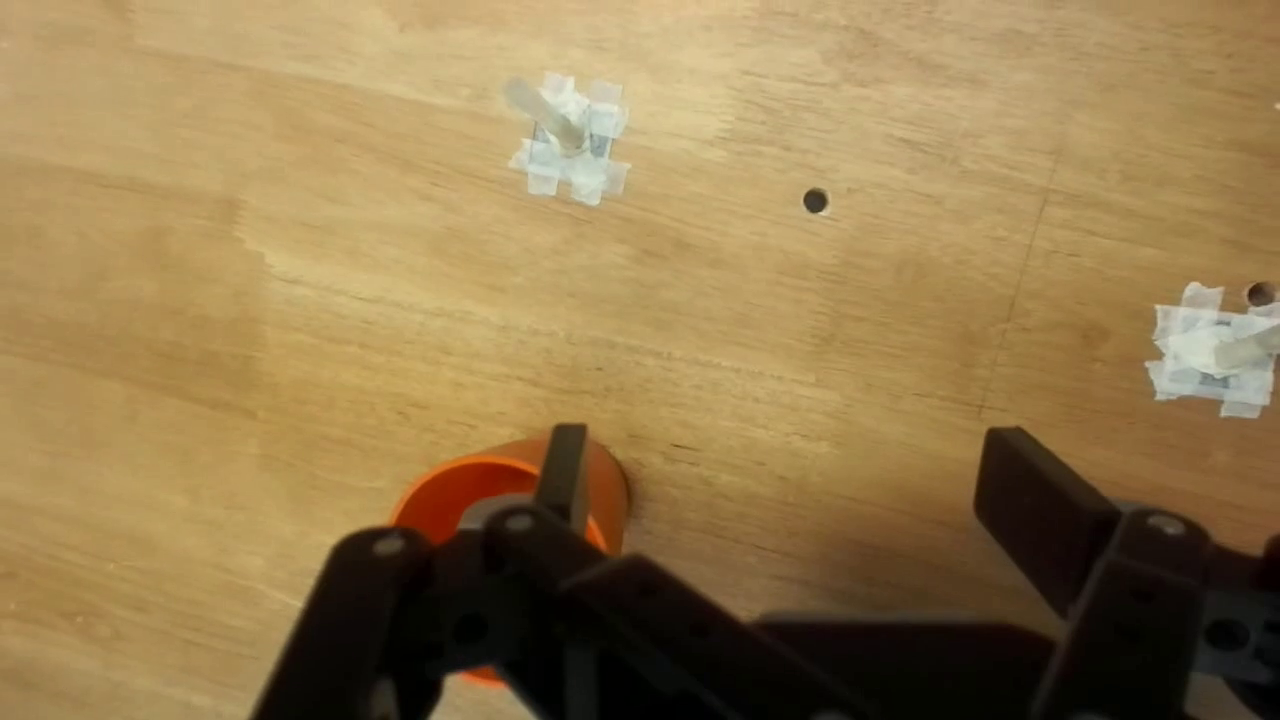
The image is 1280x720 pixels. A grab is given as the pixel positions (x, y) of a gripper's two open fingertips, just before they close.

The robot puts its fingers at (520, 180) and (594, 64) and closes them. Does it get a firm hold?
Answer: Yes

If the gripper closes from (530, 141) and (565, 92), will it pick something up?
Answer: Yes

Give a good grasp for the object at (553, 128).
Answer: [[518, 144], [568, 80]]

